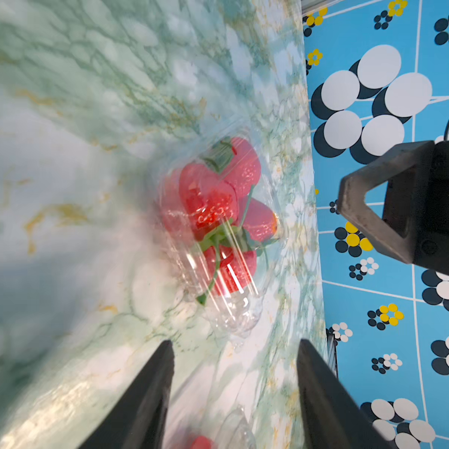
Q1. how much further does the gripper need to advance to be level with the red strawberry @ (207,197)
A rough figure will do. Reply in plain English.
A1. For the fingertips to be even with the red strawberry @ (207,197), the arm must advance 6 centimeters.

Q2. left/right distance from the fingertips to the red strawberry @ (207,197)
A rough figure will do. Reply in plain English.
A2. The TCP must translate sideways to align with the red strawberry @ (207,197), by 1 centimeter to the left.

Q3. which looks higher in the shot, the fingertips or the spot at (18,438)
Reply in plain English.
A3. In the shot, the fingertips appear higher than the spot at (18,438).

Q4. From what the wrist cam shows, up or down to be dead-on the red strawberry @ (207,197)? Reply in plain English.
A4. To point right at the red strawberry @ (207,197), the image-frame shift for the gripper is up.

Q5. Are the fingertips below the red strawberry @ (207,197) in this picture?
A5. Yes.

